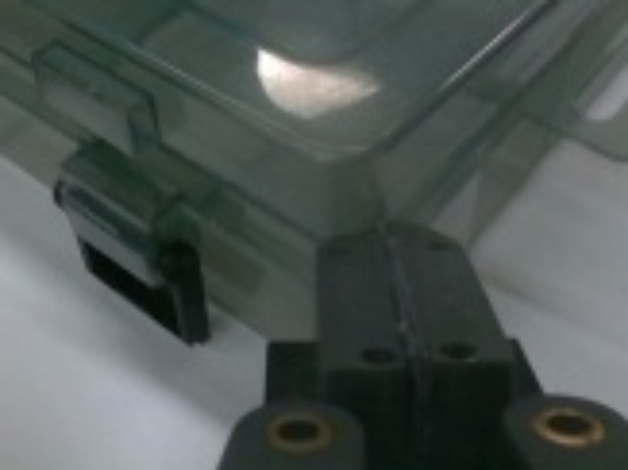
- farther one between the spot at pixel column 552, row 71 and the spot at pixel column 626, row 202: spot at pixel column 626, row 202
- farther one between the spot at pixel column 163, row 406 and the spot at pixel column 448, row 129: spot at pixel column 163, row 406
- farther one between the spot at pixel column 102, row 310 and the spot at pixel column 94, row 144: spot at pixel column 102, row 310
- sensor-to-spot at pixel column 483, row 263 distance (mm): 155
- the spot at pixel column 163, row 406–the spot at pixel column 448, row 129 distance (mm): 70
